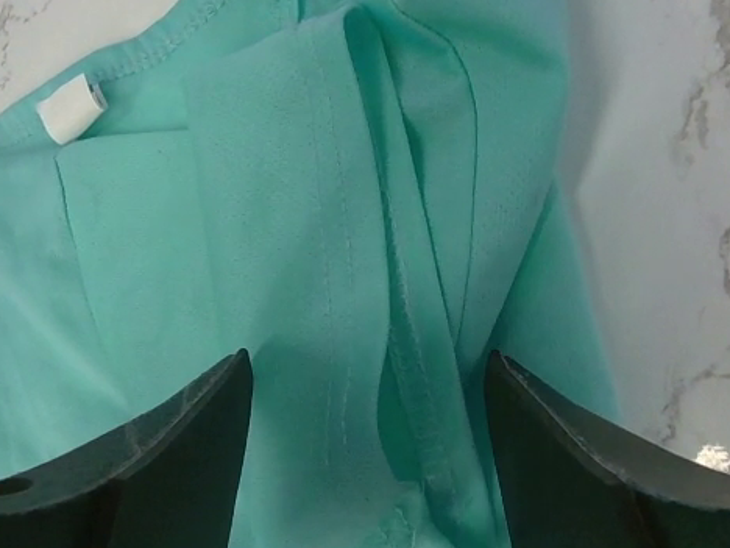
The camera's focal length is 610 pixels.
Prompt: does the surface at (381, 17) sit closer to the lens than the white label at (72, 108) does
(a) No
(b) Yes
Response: (b) Yes

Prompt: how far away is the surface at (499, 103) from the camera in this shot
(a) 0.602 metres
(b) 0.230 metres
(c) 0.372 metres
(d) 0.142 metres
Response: (d) 0.142 metres

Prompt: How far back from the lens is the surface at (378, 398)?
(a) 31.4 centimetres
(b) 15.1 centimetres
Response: (b) 15.1 centimetres

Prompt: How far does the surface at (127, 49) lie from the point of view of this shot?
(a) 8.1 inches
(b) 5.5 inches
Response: (a) 8.1 inches

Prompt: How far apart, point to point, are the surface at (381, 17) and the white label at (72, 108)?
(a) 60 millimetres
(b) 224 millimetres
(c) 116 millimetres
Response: (c) 116 millimetres

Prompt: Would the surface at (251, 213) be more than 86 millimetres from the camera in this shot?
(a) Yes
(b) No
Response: (a) Yes

